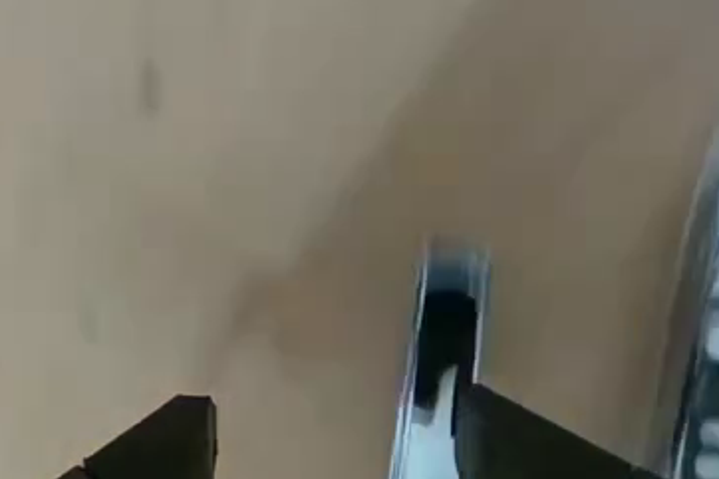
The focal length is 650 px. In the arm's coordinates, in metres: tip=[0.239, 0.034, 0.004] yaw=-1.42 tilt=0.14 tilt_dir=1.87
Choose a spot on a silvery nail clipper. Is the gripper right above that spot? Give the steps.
Silvery nail clipper: at (430, 452)
Where the gripper would land: (337, 361)
Offset right in the picture ≈ 0.019 m
Offset up in the picture ≈ -0.018 m
Picture right, in the arm's axes = (cos(yaw), sin(yaw)) = (cos(-1.42), sin(-1.42)) = (0.150, -0.989)
Picture up, in the arm's axes = (-sin(yaw), cos(yaw)) = (0.989, 0.150)
Move = offset right × picture right + offset up × picture up = 0.019 × (0.150, -0.989) + (-0.018) × (0.989, 0.150) = (-0.015, -0.021) m
Target = tip + move = (0.239, 0.034) + (-0.015, -0.021) = (0.224, 0.013) m
Distance to move = √((-0.015)² + (-0.021)²) = 0.026 m
Lined up (within 0.02 m)? 0.026 ≥ 0.02, so no
